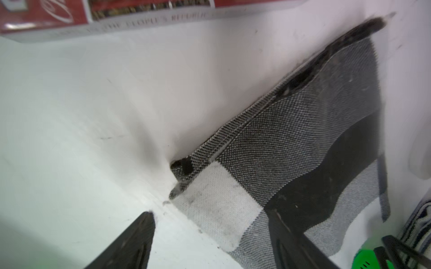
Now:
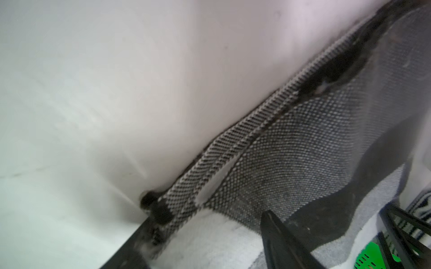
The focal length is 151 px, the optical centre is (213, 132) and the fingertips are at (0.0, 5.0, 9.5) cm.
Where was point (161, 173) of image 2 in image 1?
[187, 148]
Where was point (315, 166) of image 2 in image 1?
[293, 148]
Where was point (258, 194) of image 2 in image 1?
[252, 164]
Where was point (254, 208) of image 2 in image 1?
[249, 175]
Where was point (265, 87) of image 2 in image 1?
[255, 94]
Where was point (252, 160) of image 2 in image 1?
[246, 137]
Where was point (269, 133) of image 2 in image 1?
[256, 119]
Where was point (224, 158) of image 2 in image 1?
[228, 137]
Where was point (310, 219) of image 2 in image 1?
[296, 197]
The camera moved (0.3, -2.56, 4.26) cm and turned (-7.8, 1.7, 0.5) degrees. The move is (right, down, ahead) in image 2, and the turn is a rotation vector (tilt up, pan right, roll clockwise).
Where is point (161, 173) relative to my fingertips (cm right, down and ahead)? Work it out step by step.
In image 1: (187, 148)
Lens distortion: small
Corrected for the turn = (187, 148) rotated by (7.8, -1.7, -0.5) degrees = (183, 128)
Shift in y = 128 - 173 = -45 px
Pixels from centre = 128 - 132 = -4 px
Depth = (focal length * move down - pixels from centre * move ahead) / shift = (151 * (-2.56) - (-4) * 4.26) / (-45) = (-386.56 - (-17.04)) / (-45) = -369.52 / (-45) = 8.2 cm
Right of the camera = (x - centre x) * depth / focal length = (161 - 213) * 8.2 / 151 = -2.8 cm
Down from the camera = (y - centre y) * depth / focal length = (173 - 132) * 8.2 / 151 = 2.2 cm
Offset = (right, down, depth) - fingertips = (-2.8, 2.2, 8.2) - (0.0, 5.0, 9.5) = (-2.8, -2.8, -1.3) cm
Between the fingers? no
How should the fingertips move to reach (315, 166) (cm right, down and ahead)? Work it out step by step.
In image 1: (293, 148)
Lens distortion: small
Corrected for the turn = (293, 148) rotated by (7.8, -1.7, -0.5) degrees = (287, 127)
Shift in y = 127 - 166 = -39 px
Pixels from centre = 127 - 132 = -5 px
Depth = (focal length * move down - pixels from centre * move ahead) / shift = (151 * (-2.56) - (-5) * 4.26) / (-39) = (-386.56 - (-21.3)) / (-39) = -365.26 / (-39) = 9.4 cm
Right of the camera = (x - centre x) * depth / focal length = (315 - 213) * 9.4 / 151 = 6.3 cm
Down from the camera = (y - centre y) * depth / focal length = (166 - 132) * 9.4 / 151 = 2.1 cm
Offset = (right, down, depth) - fingertips = (6.3, 2.1, 9.4) - (0.0, 5.0, 9.5) = (6.3, -2.9, -0.1) cm
Between the fingers? no
